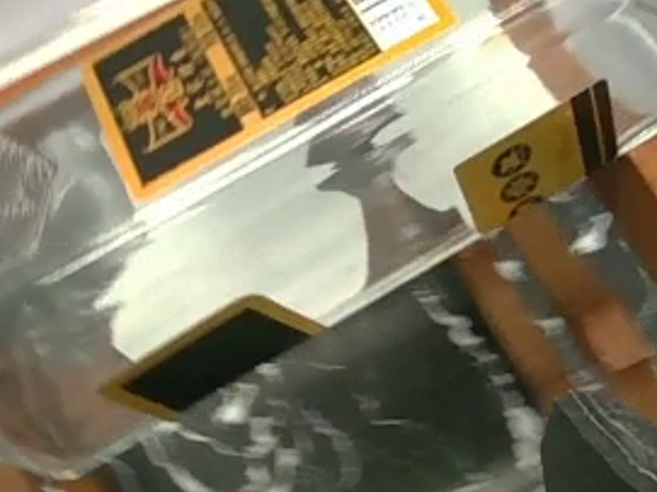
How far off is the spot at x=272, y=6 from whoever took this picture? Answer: The distance from the camera to the spot at x=272, y=6 is 8.7 in.
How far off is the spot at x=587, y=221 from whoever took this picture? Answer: The distance from the camera to the spot at x=587, y=221 is 14.8 in.
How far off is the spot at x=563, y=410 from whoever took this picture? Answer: The distance from the camera to the spot at x=563, y=410 is 5.6 in.
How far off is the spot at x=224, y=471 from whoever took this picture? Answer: The distance from the camera to the spot at x=224, y=471 is 19.1 in.
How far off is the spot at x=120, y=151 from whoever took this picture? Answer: The distance from the camera to the spot at x=120, y=151 is 8.3 in.
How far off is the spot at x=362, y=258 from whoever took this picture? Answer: The distance from the camera to the spot at x=362, y=258 is 8.9 in.
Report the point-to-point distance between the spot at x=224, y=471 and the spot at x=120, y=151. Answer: The segment joining the spot at x=224, y=471 and the spot at x=120, y=151 has a length of 11.8 in.
